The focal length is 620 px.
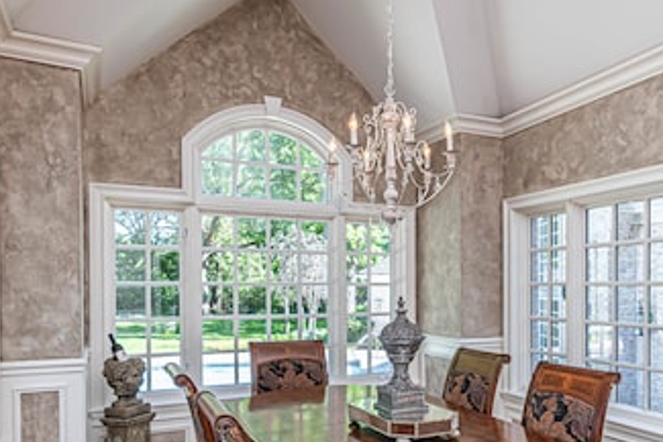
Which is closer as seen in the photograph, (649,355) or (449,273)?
(649,355)

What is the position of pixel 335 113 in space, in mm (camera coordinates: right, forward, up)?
(67, 5283, 889)

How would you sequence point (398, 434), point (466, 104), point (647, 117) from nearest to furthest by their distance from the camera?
point (398, 434)
point (647, 117)
point (466, 104)

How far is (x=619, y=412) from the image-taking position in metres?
3.58

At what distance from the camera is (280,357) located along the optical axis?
3.86 m

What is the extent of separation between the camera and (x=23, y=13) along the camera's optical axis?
3.57 metres

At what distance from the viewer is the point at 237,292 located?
4.92 metres

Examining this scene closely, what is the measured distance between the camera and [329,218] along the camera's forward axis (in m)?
5.19

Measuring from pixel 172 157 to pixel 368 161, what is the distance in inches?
91.8

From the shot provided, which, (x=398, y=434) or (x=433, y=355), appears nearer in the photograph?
(x=398, y=434)

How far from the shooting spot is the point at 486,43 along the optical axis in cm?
441

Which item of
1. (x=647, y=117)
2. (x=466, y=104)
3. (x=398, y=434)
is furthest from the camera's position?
(x=466, y=104)

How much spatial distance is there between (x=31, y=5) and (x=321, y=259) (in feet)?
8.62

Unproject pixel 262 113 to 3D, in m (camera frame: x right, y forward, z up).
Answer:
(-0.51, 5.05, 0.83)

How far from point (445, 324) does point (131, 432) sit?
2341 mm

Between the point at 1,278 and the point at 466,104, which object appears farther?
the point at 466,104

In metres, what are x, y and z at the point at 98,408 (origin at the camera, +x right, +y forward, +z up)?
(-1.57, 4.40, -1.31)

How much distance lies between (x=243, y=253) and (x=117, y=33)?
1.83m

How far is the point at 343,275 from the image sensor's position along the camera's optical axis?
5.18m

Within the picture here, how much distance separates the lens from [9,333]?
3.56 m

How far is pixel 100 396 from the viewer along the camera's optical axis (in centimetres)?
443

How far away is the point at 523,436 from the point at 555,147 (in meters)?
2.48

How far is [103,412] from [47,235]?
137 centimetres
